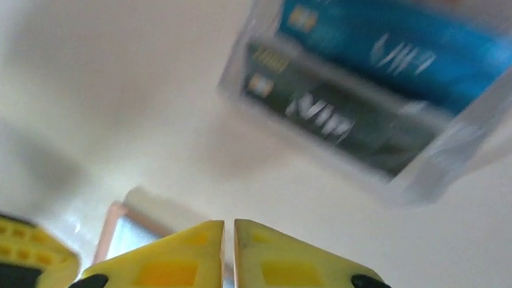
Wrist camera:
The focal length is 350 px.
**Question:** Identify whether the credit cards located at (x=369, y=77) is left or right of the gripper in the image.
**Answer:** right

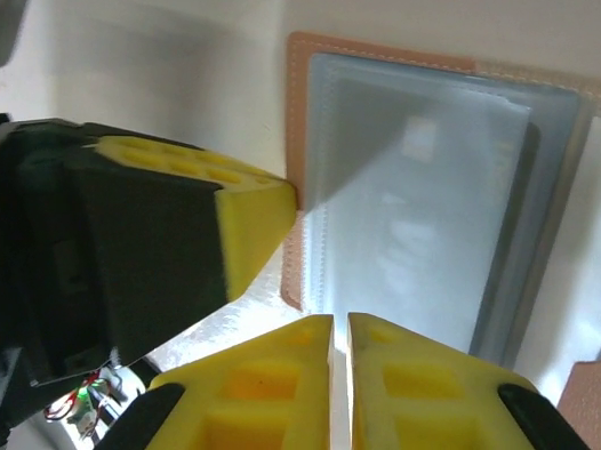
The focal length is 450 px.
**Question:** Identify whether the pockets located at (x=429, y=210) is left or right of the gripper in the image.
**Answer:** right

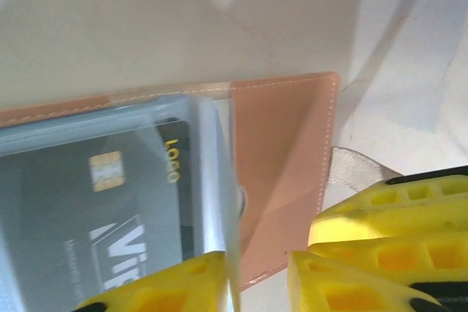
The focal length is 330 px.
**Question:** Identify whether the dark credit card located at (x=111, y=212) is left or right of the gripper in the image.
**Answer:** left

